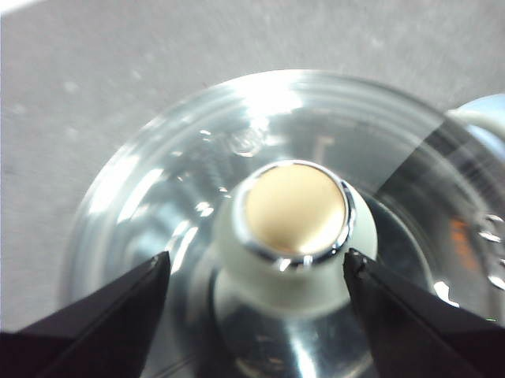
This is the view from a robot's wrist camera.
### Figure out whether the lid at (428, 181) lies left or right of the hand.
The lid at (428, 181)? right.

### How far forward must the end effector still travel before its fingertips draw even with the lid at (428, 181), in centimeters? A rough figure will do.
10 centimeters along the approach axis.

